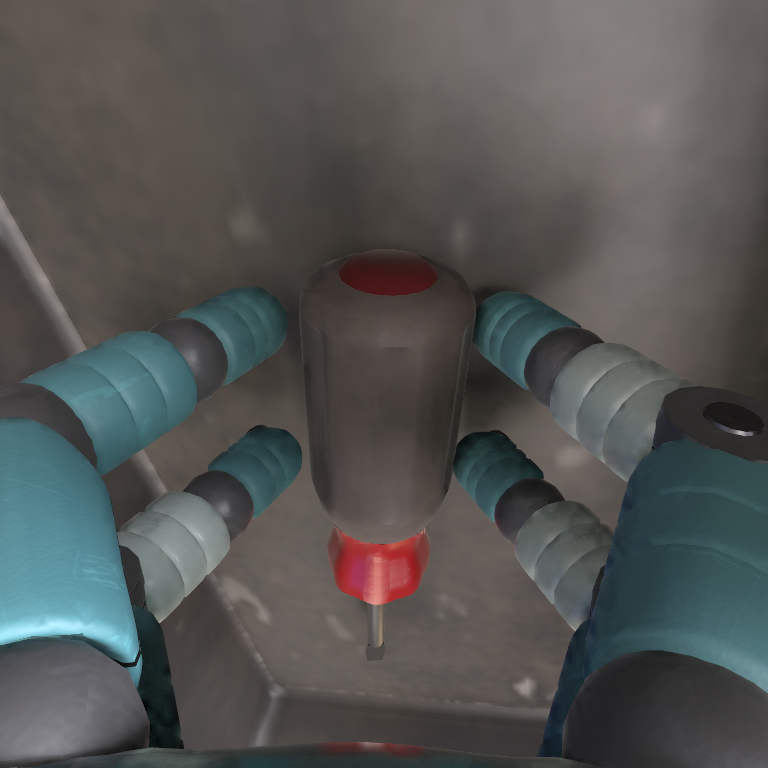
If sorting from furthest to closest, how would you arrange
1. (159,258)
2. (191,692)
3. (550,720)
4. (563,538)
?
(191,692)
(159,258)
(563,538)
(550,720)

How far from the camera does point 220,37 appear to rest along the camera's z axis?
104 millimetres

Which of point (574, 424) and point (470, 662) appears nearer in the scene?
point (574, 424)

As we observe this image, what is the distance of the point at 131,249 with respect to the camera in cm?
13.5

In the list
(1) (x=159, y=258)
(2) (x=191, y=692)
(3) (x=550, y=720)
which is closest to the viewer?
(3) (x=550, y=720)

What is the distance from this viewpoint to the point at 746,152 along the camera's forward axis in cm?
10.1

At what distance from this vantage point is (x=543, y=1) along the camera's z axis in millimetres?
93

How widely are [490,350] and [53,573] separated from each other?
8.3 centimetres

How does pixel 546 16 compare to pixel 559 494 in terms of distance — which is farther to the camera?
pixel 559 494

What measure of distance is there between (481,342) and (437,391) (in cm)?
1.5

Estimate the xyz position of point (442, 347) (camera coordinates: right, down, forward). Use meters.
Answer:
(0.011, -0.007, 0.101)

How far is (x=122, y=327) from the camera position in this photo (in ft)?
0.491

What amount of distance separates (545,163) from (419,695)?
235 millimetres

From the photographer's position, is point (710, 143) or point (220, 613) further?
point (220, 613)

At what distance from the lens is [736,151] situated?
10.2cm

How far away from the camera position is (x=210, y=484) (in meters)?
0.115

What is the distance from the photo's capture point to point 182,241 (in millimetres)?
131

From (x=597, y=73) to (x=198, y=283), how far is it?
0.099m

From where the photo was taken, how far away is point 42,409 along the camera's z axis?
0.072m

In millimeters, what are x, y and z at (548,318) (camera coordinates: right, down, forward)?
(31, -12, 102)

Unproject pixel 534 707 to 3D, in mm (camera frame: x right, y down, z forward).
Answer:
(66, 142, 239)

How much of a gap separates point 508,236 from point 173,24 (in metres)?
0.078

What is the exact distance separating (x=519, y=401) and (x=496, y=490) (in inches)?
1.23
